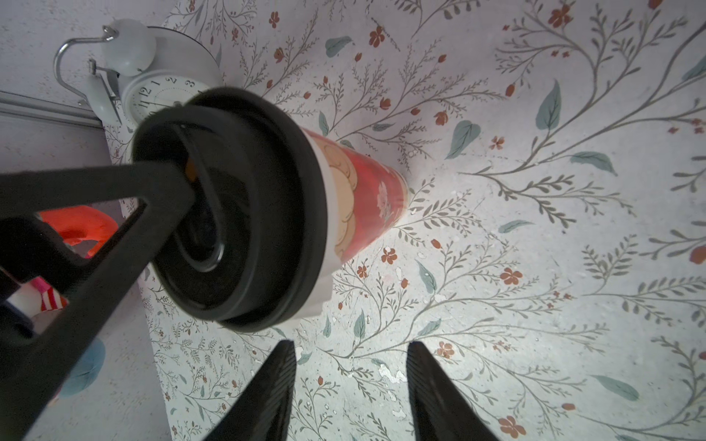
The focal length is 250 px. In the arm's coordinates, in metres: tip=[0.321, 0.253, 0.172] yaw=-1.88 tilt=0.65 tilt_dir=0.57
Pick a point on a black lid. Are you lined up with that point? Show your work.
Black lid: pixel (204, 267)
Where the gripper would land if lowered straight down: (436, 264)
Error right in the picture: about -0.039 m
Error up in the picture: about 0.034 m
Picture right, in the arm's axes = (cos(yaw), sin(yaw)) = (cos(-1.88), sin(-1.88)) = (-0.304, -0.953)
Picture up, in the arm's axes = (-sin(yaw), cos(yaw)) = (0.953, -0.304)
Move = error right * picture right + error up * picture up = -0.039 * (-0.304, -0.953) + 0.034 * (0.953, -0.304) = (0.044, 0.027) m
Target = tip + move = (0.321, 0.253) + (0.044, 0.027) = (0.365, 0.280) m
Distance to move = sqrt(0.044^2 + 0.027^2) = 0.052 m
Lined up (within 0.02 m)? 0.052 >= 0.02, so no
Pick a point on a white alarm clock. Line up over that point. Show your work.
White alarm clock: pixel (160, 68)
Where the gripper would land if lowered straight down: (436, 264)
Error right in the picture: about -0.250 m
Error up in the picture: about 0.176 m
Picture right, in the arm's axes = (cos(yaw), sin(yaw)) = (cos(-1.88), sin(-1.88)) = (-0.304, -0.953)
Picture up, in the arm's axes = (-sin(yaw), cos(yaw)) = (0.953, -0.304)
Move = error right * picture right + error up * picture up = -0.250 * (-0.304, -0.953) + 0.176 * (0.953, -0.304) = (0.244, 0.185) m
Target = tip + move = (0.321, 0.253) + (0.244, 0.185) = (0.565, 0.438) m
Distance to move = sqrt(0.244^2 + 0.185^2) = 0.306 m
Lined up before the move (within 0.02 m)? 0.306 >= 0.02, so no
